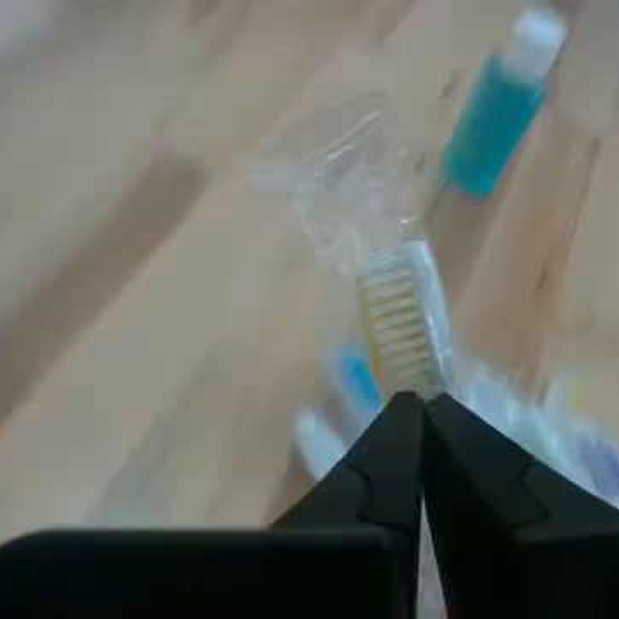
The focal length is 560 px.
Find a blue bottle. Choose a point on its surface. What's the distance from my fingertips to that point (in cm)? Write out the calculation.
Where the fingertips would meet: at (425, 412), depth: about 11.0 cm
Blue bottle: at (509, 91), depth: about 25.3 cm
Ahead = object depth - fingertip depth = 25.3 - 11.0 = 14.3 cm
Right of the fingertips: about 5.2 cm
Down from the fingertips: about -12.1 cm
Straight-line distance = sqrt(ahead^2 + right^2 + down^2) = sqrt(14.3^2 + 5.2^2 + (-12.1)^2) = 19.4 cm
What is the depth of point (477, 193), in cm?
30.1
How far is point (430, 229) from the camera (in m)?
0.281
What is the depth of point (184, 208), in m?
0.254
